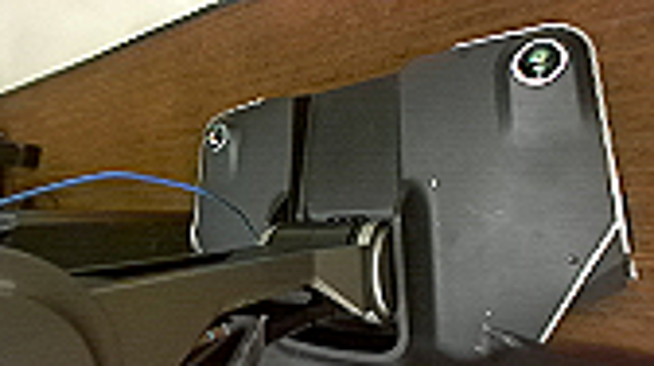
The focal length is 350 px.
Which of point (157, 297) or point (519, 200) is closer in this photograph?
point (157, 297)

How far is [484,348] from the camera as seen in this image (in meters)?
0.109

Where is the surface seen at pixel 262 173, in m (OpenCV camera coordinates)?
(-0.111, -0.017, 0.617)

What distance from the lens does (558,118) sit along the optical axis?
40.3cm

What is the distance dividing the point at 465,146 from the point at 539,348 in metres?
0.384

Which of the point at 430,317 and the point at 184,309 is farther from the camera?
the point at 430,317

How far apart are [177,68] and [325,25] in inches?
23.11

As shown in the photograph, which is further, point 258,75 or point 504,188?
point 258,75

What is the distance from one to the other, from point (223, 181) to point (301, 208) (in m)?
0.177

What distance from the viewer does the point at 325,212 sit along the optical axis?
57.0cm

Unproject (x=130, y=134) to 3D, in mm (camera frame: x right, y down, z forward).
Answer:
(-677, -168, 1213)

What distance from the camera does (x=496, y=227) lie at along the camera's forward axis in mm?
412

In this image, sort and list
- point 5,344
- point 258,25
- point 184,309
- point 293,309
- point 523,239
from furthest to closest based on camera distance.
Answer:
point 258,25 → point 523,239 → point 293,309 → point 184,309 → point 5,344

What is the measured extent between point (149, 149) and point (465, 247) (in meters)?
1.063

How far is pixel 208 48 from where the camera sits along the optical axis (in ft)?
3.488

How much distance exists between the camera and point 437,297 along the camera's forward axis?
1.386 feet

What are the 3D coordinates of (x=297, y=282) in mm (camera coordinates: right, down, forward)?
(-25, 88, 310)

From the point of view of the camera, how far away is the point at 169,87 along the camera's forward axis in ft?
3.726

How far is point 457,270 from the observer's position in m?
0.420

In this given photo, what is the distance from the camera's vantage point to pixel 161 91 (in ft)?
3.785

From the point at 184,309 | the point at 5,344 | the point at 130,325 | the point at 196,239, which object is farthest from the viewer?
the point at 196,239

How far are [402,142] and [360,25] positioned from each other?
357 millimetres

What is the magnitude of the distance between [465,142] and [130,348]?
1.346 ft
